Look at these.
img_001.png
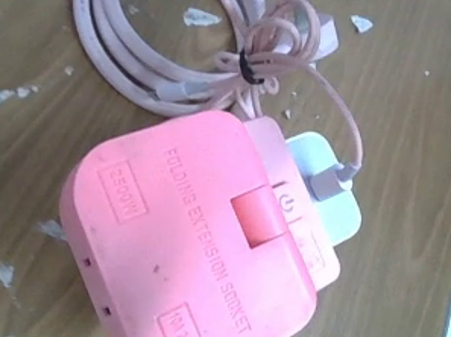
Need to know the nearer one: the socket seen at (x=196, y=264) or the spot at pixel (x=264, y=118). the socket seen at (x=196, y=264)
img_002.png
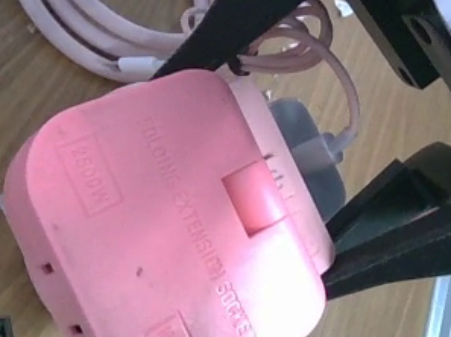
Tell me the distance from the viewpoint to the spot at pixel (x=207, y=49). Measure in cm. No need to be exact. 15 centimeters
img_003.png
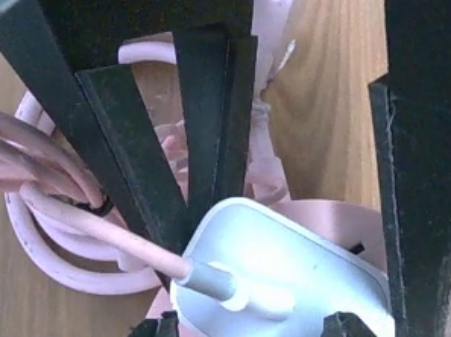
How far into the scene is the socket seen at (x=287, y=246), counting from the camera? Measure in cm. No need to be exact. 11 centimeters
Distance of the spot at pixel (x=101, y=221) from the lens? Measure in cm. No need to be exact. 9 centimeters
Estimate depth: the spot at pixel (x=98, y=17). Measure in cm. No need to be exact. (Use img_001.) 27 centimeters
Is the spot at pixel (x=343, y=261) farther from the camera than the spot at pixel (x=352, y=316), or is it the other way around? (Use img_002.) the spot at pixel (x=352, y=316)
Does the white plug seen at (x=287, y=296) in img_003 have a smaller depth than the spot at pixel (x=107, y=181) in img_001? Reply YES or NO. YES
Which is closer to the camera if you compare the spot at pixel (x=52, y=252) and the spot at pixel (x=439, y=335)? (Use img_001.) the spot at pixel (x=52, y=252)
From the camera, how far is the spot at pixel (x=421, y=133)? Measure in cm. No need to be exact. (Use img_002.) 37 centimeters
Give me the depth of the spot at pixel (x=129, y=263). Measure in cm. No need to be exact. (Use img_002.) 12 centimeters
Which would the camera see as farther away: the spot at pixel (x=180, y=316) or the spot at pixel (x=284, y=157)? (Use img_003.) the spot at pixel (x=284, y=157)
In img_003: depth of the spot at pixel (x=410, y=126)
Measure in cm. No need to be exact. 7 centimeters
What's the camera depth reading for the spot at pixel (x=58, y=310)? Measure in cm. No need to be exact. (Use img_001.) 23 centimeters
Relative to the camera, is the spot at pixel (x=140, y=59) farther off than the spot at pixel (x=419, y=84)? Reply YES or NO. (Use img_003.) YES
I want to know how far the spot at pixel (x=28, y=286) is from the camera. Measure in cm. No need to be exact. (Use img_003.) 22 centimeters
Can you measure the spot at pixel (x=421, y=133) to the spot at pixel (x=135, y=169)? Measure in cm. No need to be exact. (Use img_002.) 28 centimeters
